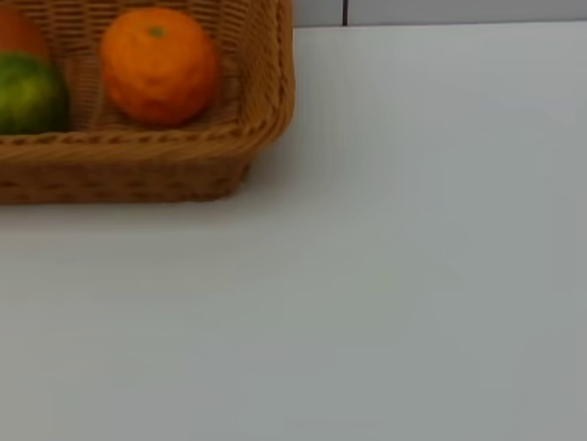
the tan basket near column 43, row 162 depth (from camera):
0.48 meters
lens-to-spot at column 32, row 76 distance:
0.53 meters
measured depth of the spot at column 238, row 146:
0.48 meters
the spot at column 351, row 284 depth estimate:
0.50 meters
